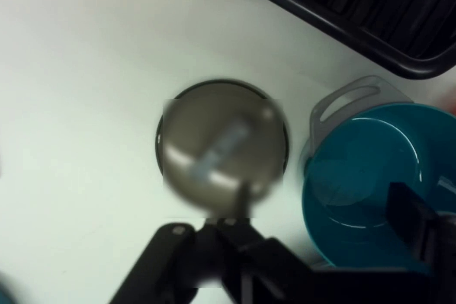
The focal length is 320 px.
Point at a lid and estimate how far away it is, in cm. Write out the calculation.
Pixel: (222, 133)
Endpoints: (179, 194), (262, 94)
Size in the image = sqrt((262 - 179)**2 + (194 - 94)**2) = 130 px
Actual size ~ 11.2 cm
Distance = focal length * actual size / size in the image = 320 * 11.2 / 130 = 27.6 cm
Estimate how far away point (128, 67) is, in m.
0.263
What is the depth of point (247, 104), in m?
0.263
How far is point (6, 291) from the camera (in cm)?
30.3
